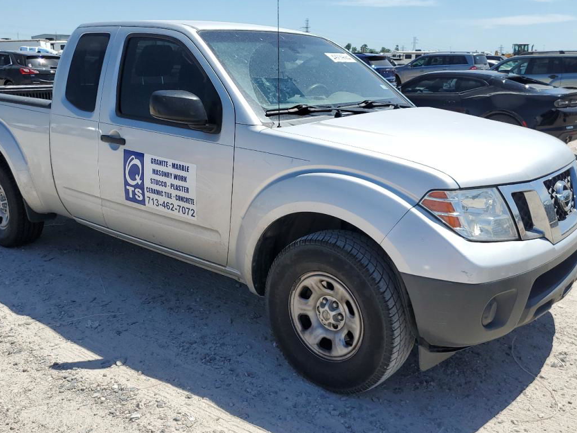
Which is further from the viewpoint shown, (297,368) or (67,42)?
(67,42)

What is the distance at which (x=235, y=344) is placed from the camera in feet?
12.2

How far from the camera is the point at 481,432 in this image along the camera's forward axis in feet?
9.51

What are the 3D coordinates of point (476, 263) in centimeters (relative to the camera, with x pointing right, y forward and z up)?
(84, 262, -21)

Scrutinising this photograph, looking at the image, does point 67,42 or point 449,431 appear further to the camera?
point 67,42

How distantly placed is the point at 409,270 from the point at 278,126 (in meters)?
1.17

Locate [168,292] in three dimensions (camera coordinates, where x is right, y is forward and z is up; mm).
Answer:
(-908, 4429, -572)

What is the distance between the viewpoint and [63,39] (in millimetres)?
56776

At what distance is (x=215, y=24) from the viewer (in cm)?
397

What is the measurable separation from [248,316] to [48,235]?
2618 millimetres

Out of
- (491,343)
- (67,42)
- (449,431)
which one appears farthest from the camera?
(67,42)

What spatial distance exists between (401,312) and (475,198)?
651 mm

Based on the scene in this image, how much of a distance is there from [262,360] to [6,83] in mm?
18711

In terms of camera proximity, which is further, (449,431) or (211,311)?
(211,311)

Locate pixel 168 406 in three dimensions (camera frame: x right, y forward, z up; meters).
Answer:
(-0.62, 3.05, -0.99)

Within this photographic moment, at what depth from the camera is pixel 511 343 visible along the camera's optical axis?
12.3ft

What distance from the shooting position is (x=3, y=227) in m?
5.25

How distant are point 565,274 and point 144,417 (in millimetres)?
2334

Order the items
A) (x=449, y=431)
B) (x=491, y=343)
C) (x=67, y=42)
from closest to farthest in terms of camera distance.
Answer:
(x=449, y=431), (x=491, y=343), (x=67, y=42)

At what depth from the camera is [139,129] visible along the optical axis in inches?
150

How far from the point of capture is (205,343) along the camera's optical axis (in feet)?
12.2

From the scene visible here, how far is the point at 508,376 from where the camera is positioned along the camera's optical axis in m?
3.38

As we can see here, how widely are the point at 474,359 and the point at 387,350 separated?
969 mm
